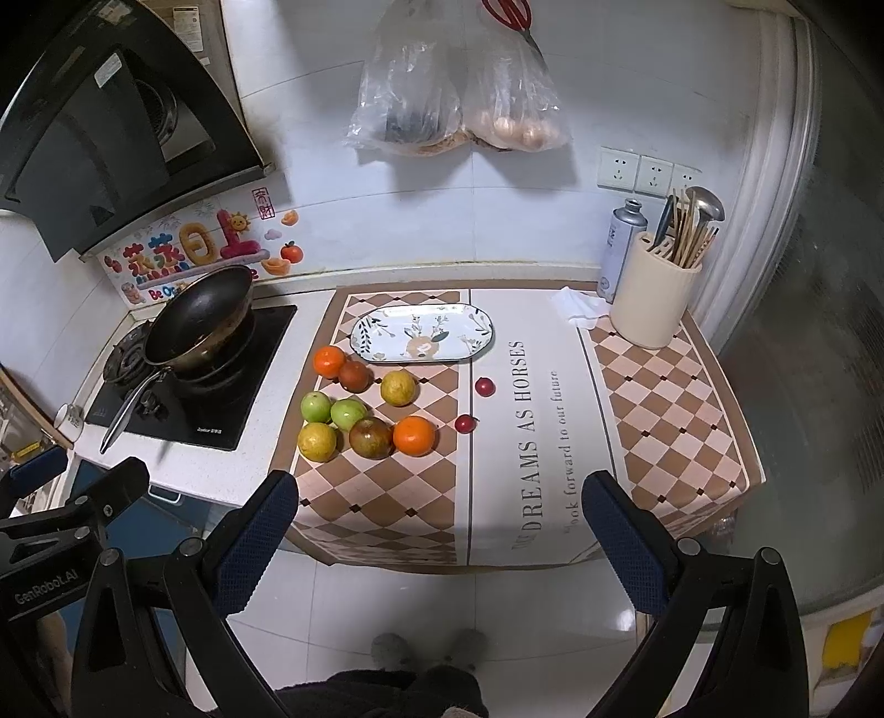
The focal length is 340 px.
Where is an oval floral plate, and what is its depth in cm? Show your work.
Position in the image: (421, 332)
Opposite edges: (350, 336), (493, 331)
Size in the image = √((493 − 350)² + (336 − 331)²) = 143 px
Physical size ≈ 27.7 cm
Depth = focal length × physical size ÷ size in the image = 340 × 27.7 ÷ 143 = 65.9 cm
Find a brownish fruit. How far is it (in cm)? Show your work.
Position in the image: (369, 434)
Opposite edges: (348, 438), (392, 438)
Size in the image = 392 − 348 = 44 px
Physical size ≈ 6.5 cm
Depth = focal length × physical size ÷ size in the image = 340 × 6.5 ÷ 44 = 50.2 cm
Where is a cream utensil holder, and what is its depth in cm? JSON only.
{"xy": [655, 288], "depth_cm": 51.2}
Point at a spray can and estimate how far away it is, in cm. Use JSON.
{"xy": [627, 220], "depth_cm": 55.2}
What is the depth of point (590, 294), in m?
0.722
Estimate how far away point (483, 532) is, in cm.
43.6
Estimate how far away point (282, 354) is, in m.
0.675
